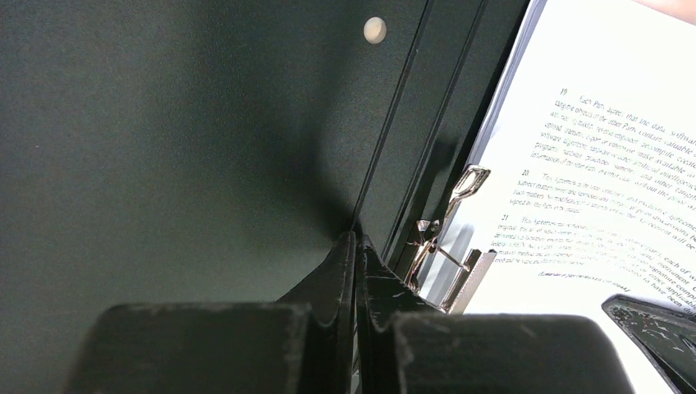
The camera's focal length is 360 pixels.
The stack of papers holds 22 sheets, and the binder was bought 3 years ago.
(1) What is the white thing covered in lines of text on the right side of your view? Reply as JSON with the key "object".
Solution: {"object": "sheet of paper"}
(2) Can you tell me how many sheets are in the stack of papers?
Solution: The stack of papers holds 22 sheets.
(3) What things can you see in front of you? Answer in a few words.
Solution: dark binder, metal ring mechanism, printed papers, black object, gripper fingers
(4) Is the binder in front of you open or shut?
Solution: The binder is open.
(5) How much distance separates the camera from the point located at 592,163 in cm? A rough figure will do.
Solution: Roughly 16 cm.
